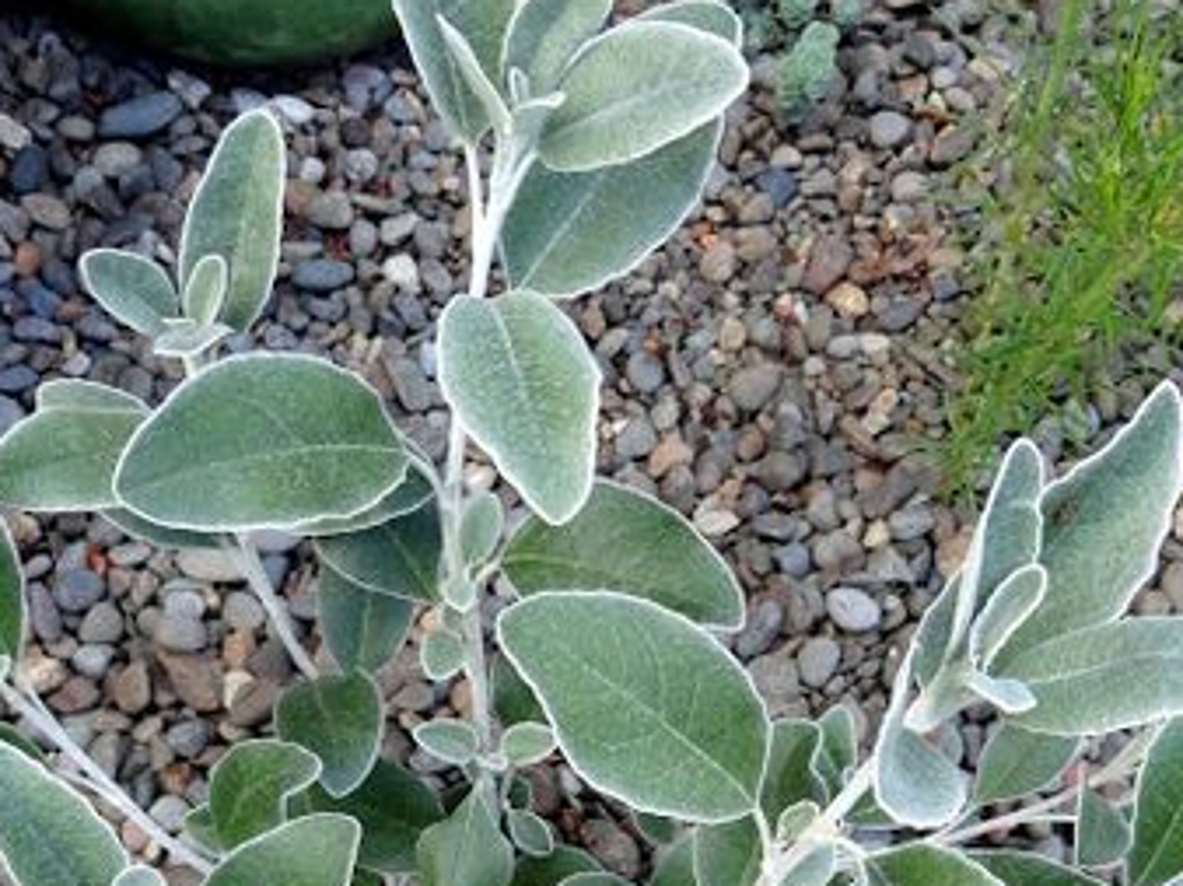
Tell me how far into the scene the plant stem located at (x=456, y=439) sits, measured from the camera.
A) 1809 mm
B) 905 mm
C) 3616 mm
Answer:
B
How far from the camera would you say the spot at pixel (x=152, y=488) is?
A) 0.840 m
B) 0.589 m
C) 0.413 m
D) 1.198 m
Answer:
A
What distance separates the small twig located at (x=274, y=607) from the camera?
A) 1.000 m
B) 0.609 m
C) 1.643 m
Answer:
A
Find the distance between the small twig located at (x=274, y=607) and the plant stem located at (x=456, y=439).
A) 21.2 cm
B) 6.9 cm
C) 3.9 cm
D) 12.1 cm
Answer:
D
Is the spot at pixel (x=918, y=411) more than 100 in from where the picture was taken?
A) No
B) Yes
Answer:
A
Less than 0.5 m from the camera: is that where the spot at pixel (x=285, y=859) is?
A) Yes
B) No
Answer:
B
